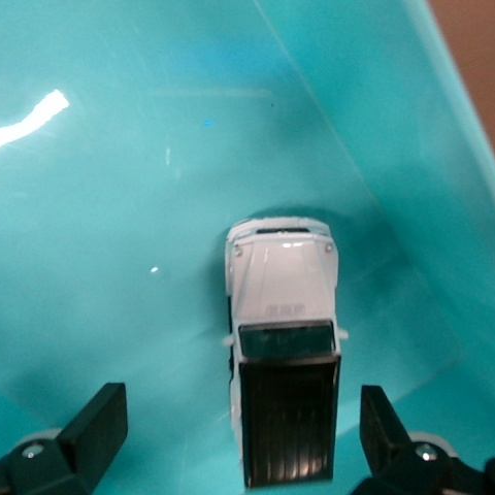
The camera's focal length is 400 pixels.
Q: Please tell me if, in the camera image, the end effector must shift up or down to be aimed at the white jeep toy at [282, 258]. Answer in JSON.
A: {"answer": "up"}
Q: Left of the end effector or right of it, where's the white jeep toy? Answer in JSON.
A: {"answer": "right"}
